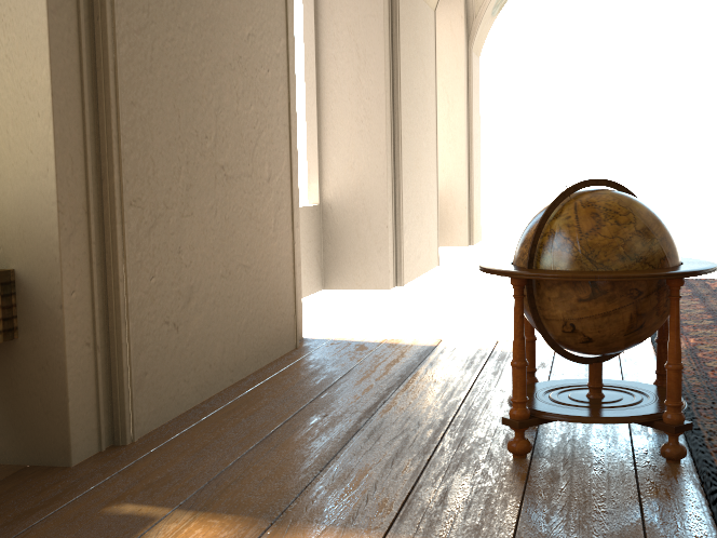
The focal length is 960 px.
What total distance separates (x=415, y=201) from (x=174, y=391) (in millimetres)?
8353

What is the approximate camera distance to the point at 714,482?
435 cm

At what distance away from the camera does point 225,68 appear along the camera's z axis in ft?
22.5

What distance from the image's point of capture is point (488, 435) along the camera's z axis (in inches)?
213

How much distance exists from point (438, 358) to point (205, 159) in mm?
2552

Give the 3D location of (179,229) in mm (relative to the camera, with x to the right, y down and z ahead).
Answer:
(-1121, -248, 6123)

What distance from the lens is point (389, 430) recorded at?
219 inches

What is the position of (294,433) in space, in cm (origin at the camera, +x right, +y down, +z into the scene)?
(-37, 95, 557)

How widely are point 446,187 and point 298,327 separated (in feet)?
40.0

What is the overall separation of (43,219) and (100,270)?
1.64ft

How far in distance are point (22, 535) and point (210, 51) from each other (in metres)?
3.62

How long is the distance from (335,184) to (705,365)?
6.64 m

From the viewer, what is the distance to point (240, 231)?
7141 mm

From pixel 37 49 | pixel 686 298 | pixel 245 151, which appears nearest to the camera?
pixel 37 49

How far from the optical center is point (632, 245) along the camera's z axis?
474 cm

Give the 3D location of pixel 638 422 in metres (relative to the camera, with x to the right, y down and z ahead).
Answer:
(1.45, 0.80, 4.88)

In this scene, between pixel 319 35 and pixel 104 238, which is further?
pixel 319 35

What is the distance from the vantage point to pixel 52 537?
4.06 m

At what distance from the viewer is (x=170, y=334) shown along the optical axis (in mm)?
5985

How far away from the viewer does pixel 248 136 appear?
24.0ft

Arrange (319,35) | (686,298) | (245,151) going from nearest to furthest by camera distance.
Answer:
(245,151) → (686,298) → (319,35)

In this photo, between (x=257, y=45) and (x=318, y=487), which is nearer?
(x=318, y=487)

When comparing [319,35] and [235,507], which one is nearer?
[235,507]
